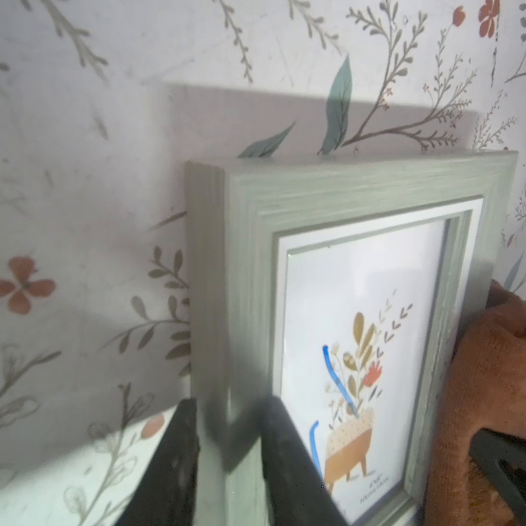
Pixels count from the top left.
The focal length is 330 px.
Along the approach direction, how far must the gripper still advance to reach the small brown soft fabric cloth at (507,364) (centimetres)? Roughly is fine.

About 4cm.

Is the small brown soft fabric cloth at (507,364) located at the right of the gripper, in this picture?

yes

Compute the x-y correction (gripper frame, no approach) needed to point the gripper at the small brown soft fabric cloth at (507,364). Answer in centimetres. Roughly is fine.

Right by 12cm and down by 3cm.

